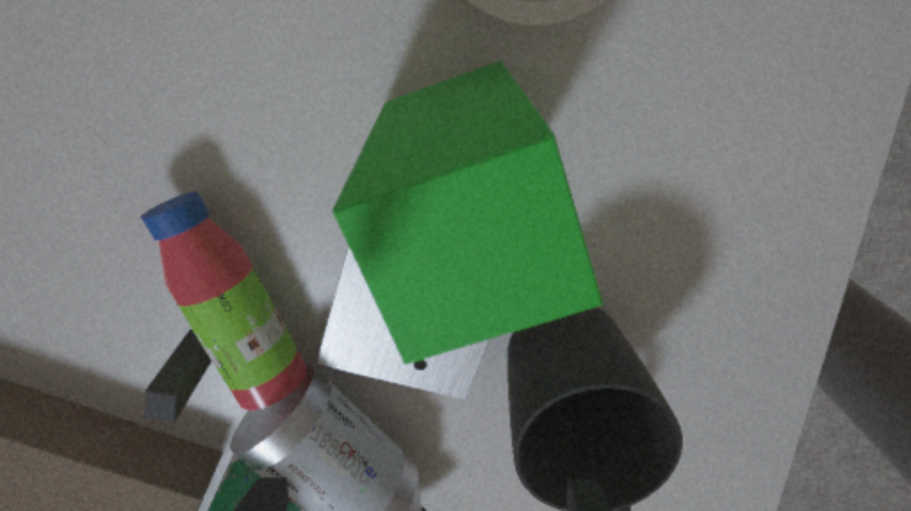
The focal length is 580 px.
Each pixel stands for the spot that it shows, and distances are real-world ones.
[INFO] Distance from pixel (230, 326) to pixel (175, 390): 4.5 centimetres
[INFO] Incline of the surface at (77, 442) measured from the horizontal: 90°
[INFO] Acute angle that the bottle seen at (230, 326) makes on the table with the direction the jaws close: 72°
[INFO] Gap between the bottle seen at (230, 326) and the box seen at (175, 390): 0.7 centimetres
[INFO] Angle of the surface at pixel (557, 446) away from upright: 4°
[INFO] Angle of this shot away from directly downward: 26°
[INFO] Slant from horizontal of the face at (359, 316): 0°
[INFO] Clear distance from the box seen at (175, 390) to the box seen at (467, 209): 15.7 centimetres
